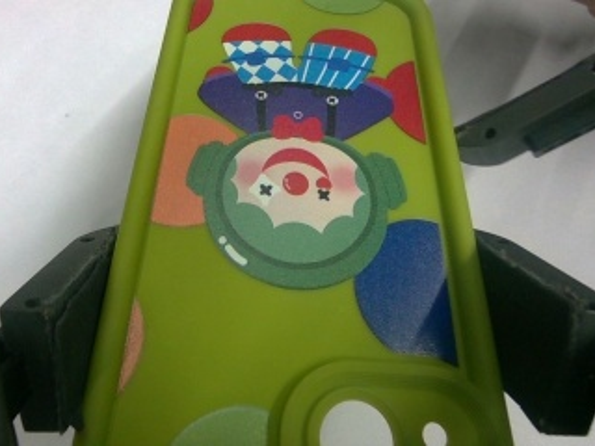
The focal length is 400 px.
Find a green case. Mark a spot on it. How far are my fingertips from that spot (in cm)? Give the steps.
Where the fingertips would meet: pixel (287, 246), depth: about 11.2 cm
Green case: pixel (296, 303), depth: about 7.1 cm
Ahead = object depth - fingertip depth = 7.1 - 11.2 = -4.1 cm
Right of the fingertips: about -0.2 cm
Down from the fingertips: about 0.8 cm
Total distance = sqrt(ahead^2 + right^2 + down^2) = sqrt((-4.1)^2 + (-0.2)^2 + 0.8^2) = 4.2 cm
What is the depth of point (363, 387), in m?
0.065
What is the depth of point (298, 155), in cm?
8.4
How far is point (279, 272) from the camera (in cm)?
7.3
